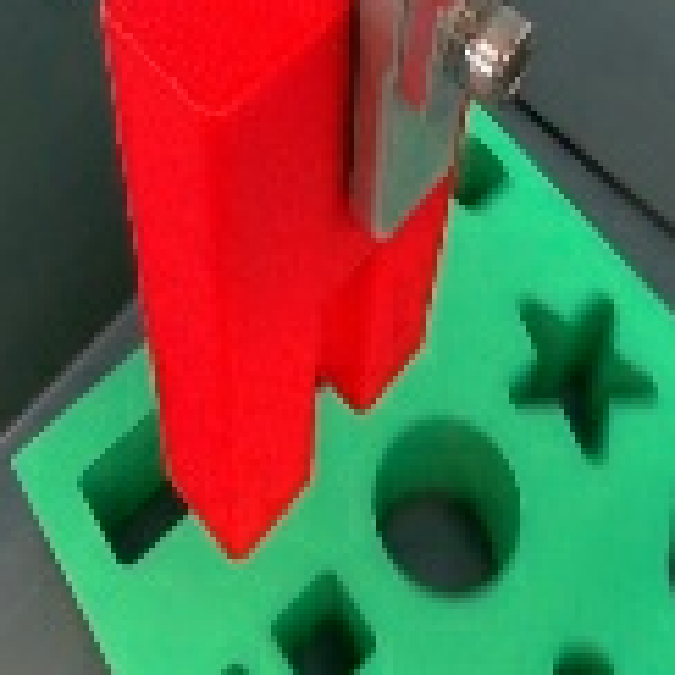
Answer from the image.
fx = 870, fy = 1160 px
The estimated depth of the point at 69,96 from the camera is 13.5 in.
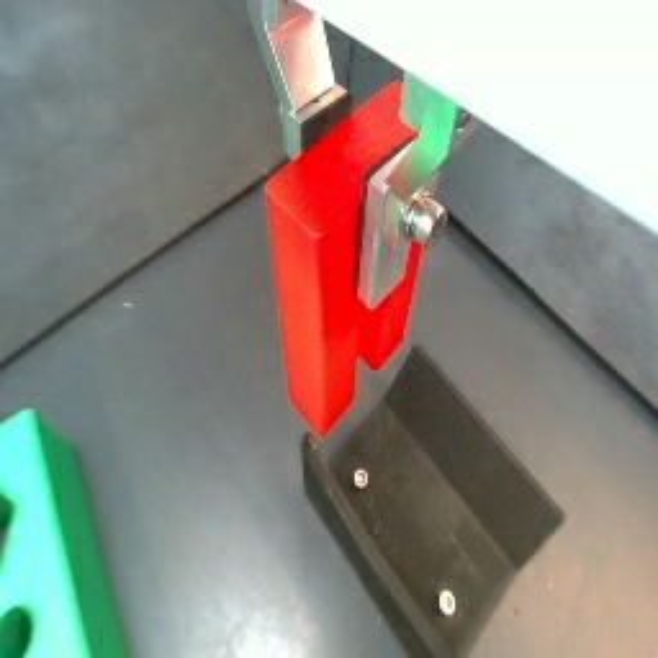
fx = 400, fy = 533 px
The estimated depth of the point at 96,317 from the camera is 13.2 in.
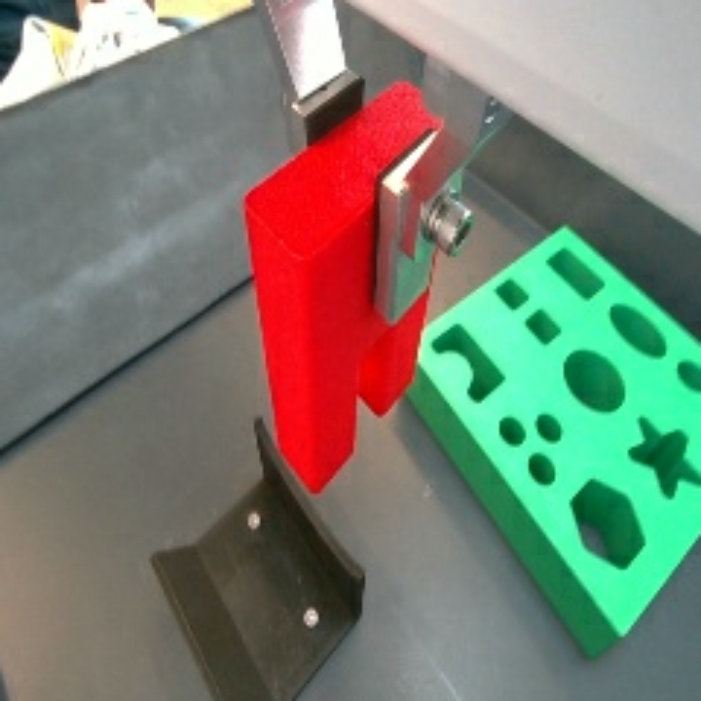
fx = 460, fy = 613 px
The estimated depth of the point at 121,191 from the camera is 18.0 in.
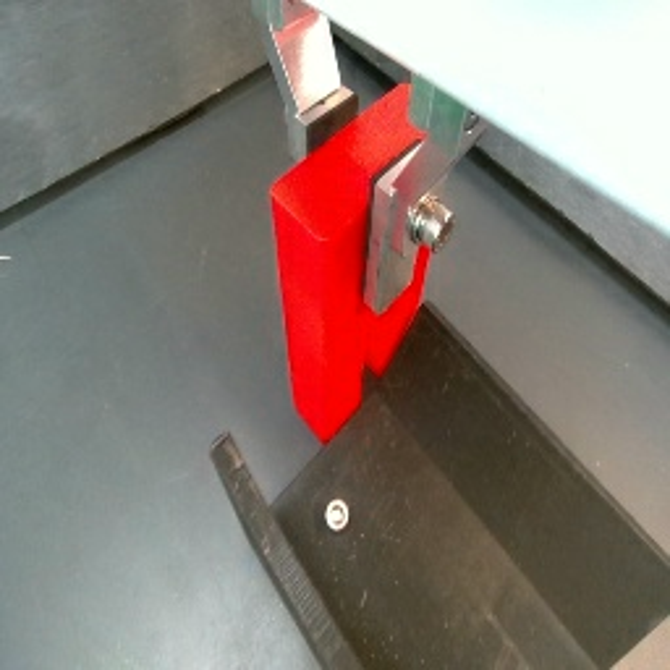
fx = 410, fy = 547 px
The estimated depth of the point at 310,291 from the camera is 5.3 in.
